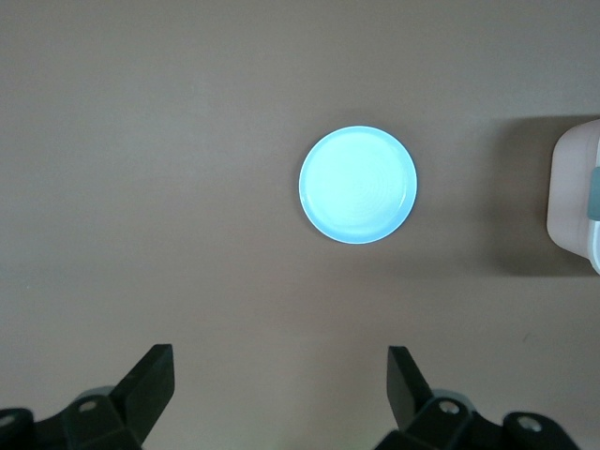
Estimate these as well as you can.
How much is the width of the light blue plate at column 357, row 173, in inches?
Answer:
around 7.3in
